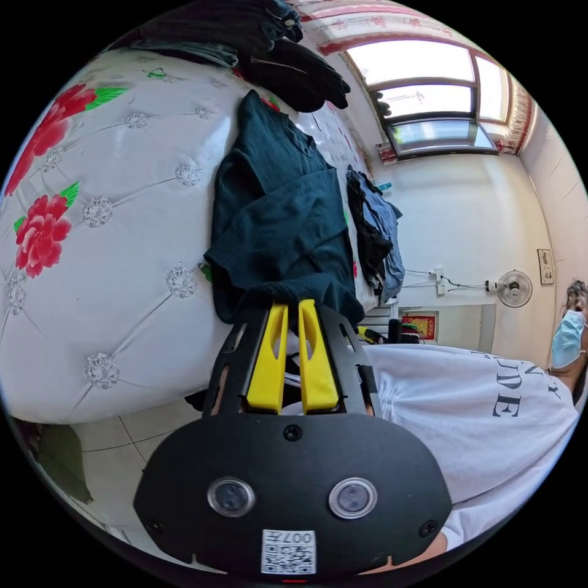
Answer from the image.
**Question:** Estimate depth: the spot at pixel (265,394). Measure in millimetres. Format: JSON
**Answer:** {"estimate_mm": 62}

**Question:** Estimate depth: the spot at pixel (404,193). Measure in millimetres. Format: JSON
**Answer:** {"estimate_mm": 1573}

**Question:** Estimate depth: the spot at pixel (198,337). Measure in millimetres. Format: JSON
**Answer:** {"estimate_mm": 155}

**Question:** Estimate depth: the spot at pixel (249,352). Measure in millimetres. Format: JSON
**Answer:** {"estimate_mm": 78}

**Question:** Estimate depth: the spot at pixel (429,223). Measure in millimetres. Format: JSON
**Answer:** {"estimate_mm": 1455}

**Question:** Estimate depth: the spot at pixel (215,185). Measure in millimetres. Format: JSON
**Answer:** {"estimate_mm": 179}

